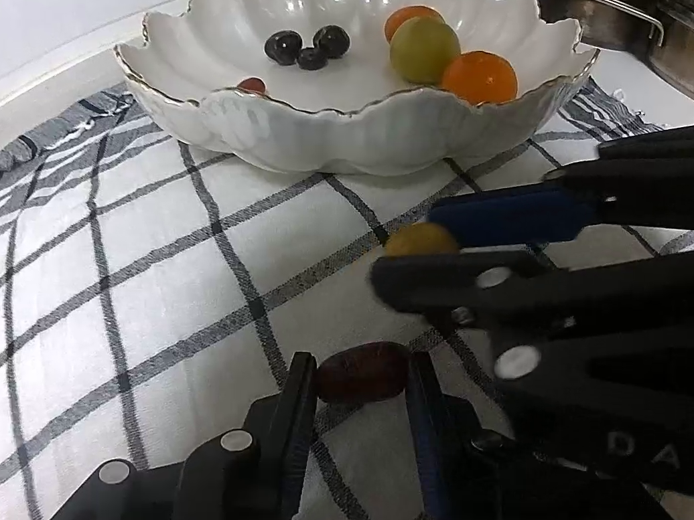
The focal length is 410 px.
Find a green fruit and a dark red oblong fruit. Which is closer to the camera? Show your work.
Green fruit: at (426, 44), depth ≈ 23.5 cm
Dark red oblong fruit: at (374, 371), depth ≈ 12.0 cm
Comparison: 12.0 < 23.5
Answer: dark red oblong fruit
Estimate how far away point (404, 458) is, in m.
0.119
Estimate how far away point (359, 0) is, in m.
0.307
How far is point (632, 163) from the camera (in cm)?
9.8
